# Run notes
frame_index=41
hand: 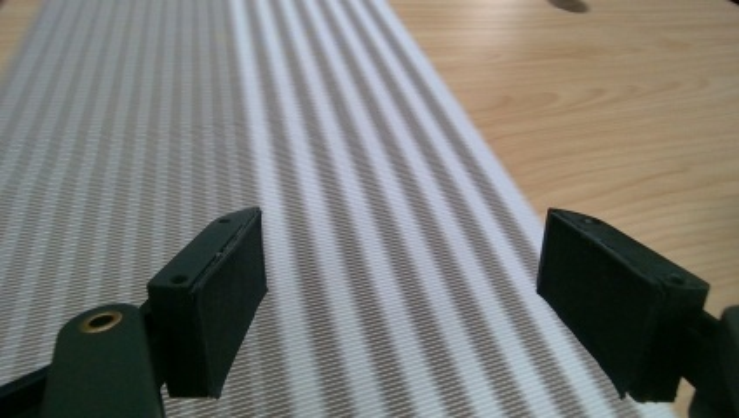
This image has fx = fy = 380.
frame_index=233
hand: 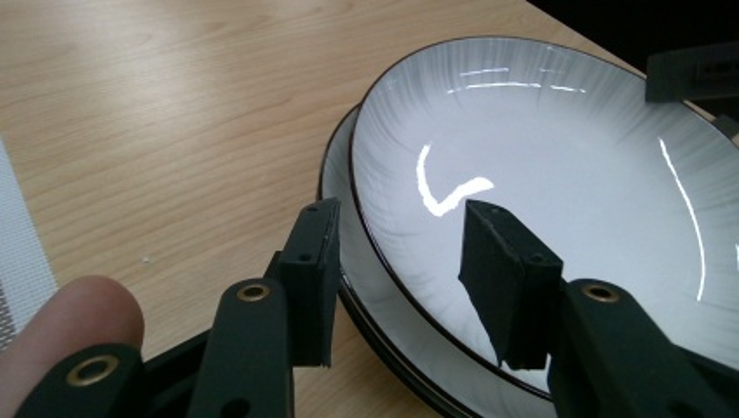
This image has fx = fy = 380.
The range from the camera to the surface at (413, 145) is 19cm.
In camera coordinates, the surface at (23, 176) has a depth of 16cm.
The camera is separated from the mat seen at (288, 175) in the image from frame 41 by 22cm.
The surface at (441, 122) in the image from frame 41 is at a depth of 26cm.
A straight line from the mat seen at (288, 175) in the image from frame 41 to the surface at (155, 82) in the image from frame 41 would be 13cm long.
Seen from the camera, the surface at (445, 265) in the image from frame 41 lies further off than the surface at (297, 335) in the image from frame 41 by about 3cm.
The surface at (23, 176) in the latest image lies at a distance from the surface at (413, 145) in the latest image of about 18cm.
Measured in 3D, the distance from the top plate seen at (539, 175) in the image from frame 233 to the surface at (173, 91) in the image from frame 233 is 21cm.
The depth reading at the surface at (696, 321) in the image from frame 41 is 6cm.
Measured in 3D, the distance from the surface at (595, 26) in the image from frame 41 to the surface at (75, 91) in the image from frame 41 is 47cm.
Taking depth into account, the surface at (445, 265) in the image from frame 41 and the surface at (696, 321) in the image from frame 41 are 13cm apart.
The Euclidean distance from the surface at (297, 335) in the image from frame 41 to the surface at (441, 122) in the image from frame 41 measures 17cm.
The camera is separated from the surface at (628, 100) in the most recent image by 20cm.
